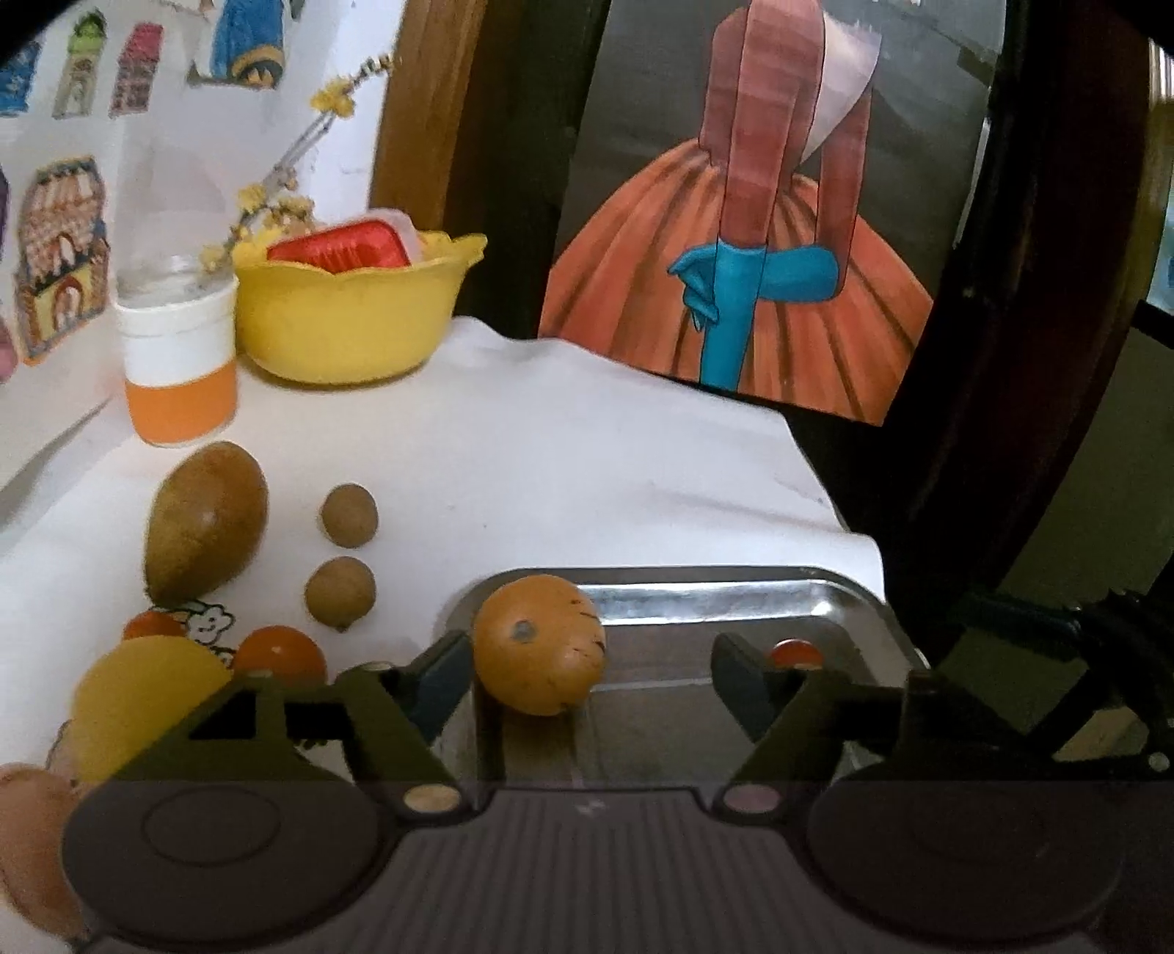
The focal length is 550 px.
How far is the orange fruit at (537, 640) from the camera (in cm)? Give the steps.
Actual size ≈ 4.8 cm
Opposite edges: (536, 574), (540, 716)
Apparent size = sqrt((540 - 536)^2 + (716 - 574)^2) = 142 px
Distance = focal length * actual size / apparent size = 550 * 4.8 / 142 = 18.6 cm
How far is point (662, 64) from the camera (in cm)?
52.1
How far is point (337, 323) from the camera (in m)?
0.31
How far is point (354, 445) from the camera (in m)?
0.31
